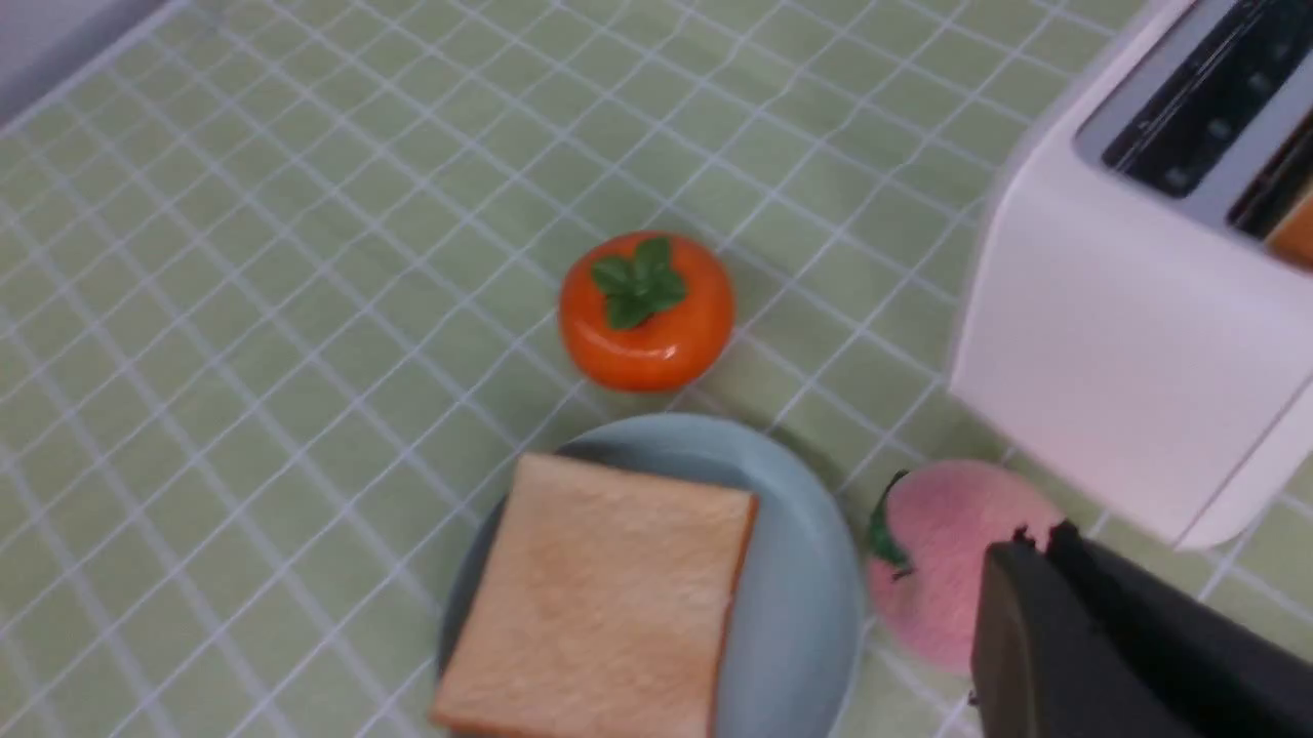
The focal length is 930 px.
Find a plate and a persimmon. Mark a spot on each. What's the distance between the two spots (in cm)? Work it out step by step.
Plate: pixel (800, 606), depth ≈ 41.6 cm
Persimmon: pixel (644, 288), depth ≈ 45.5 cm
Gap in the image plane ≈ 16.3 cm
Depth gap = 45.5 - 41.6 = 3.9 cm
Distance = sqrt(gap in the image plane^2 + depth gap^2) = sqrt(16.3^2 + 3.9^2) = 16.8 cm
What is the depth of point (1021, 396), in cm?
38.3
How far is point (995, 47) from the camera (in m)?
0.573
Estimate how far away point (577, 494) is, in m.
0.430
